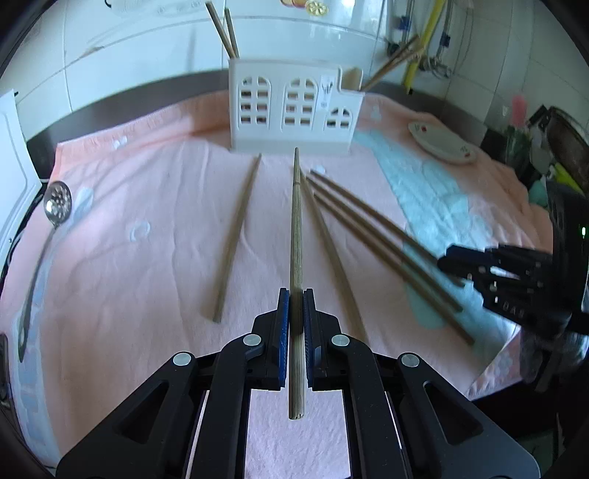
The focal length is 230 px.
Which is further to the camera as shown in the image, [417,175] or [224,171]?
[417,175]

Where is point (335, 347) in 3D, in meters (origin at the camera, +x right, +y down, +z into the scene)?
(0.014, 0.039, 0.074)

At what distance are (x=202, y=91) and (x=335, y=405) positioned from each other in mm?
466

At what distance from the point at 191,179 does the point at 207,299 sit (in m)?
0.167

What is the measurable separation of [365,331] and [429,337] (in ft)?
0.203

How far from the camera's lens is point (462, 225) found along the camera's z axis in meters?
0.265

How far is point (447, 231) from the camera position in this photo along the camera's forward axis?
249 millimetres

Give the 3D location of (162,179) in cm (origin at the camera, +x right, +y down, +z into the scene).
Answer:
(-17.8, -7.8, 25.6)

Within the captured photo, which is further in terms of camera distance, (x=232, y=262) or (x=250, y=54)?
(x=250, y=54)

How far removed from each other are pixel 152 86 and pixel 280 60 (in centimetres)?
24.3

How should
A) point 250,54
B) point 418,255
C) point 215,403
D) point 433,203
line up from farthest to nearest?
point 250,54 > point 433,203 > point 418,255 > point 215,403

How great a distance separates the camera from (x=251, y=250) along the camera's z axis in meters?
0.201

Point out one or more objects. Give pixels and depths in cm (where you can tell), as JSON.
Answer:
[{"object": "slotted metal spoon", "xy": [55, 206]}, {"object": "white utensil holder", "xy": [291, 111], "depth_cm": 27.4}, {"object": "pink towel", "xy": [147, 258], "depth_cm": 17.9}, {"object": "single wooden chopstick", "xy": [295, 236], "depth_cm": 16.1}]

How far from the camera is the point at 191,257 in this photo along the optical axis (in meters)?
0.187

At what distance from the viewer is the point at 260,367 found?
6.9cm

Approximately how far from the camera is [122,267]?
0.547 ft

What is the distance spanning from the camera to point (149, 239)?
0.193 meters

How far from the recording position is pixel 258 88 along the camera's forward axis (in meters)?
0.244
